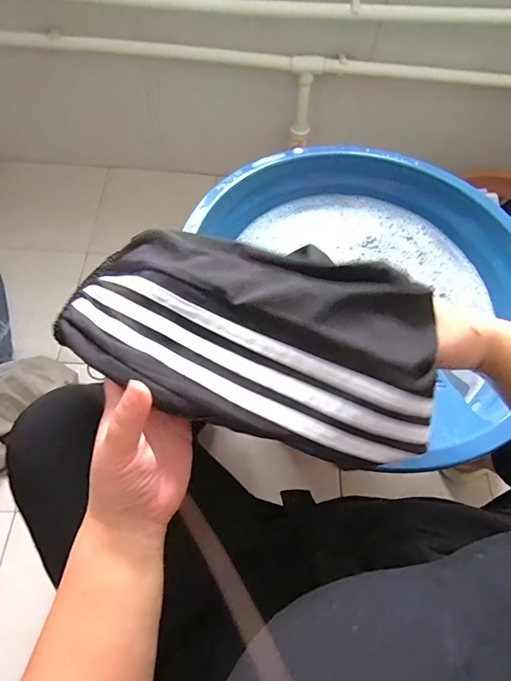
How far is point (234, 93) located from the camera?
998mm

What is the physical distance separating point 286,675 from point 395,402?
0.533 feet

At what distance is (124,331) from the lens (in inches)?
17.93

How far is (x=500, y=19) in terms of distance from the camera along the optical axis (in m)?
0.863

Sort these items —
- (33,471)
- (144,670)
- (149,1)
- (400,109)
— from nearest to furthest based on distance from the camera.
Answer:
(144,670)
(33,471)
(149,1)
(400,109)

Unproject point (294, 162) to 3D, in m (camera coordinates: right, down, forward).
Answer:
(0.059, -0.270, 0.638)

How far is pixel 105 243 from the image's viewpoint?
3.585ft

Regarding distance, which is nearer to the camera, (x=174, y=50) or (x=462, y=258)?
(x=462, y=258)

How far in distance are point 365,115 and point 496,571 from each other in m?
1.040

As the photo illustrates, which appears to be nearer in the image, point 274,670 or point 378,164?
point 274,670

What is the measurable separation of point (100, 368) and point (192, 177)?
3.376ft

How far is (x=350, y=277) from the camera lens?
0.993 ft

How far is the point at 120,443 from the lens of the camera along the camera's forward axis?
24.7 cm

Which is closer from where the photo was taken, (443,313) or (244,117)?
(443,313)

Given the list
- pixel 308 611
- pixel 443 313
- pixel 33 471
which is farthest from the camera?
pixel 443 313

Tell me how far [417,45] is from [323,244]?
24.43 inches

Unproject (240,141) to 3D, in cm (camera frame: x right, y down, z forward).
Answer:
(-4.0, -53.0, 111.8)

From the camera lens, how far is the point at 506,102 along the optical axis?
38.37 inches

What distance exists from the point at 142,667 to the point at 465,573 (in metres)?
0.205

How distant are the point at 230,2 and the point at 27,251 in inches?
28.58

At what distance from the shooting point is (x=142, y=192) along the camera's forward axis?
115.9 centimetres

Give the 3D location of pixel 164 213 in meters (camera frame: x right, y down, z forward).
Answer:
(-0.254, -0.354, 1.173)

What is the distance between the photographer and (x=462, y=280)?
0.637 metres
